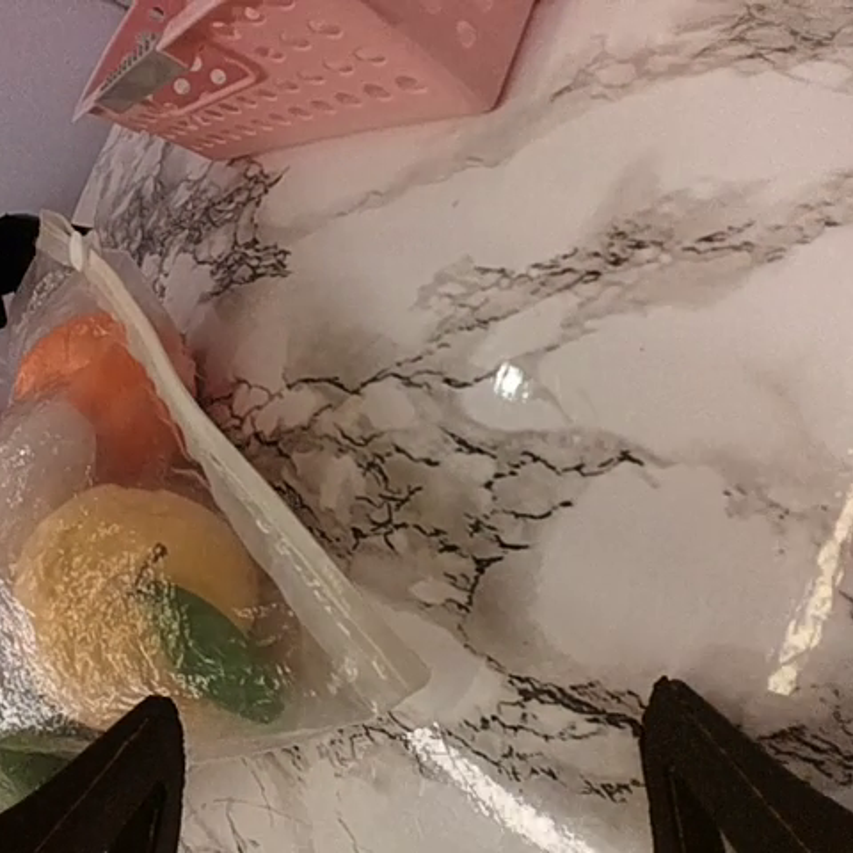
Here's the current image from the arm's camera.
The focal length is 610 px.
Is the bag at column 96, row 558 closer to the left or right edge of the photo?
left
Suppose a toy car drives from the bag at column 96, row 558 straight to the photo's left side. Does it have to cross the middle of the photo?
no
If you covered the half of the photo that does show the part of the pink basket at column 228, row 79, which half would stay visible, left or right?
right
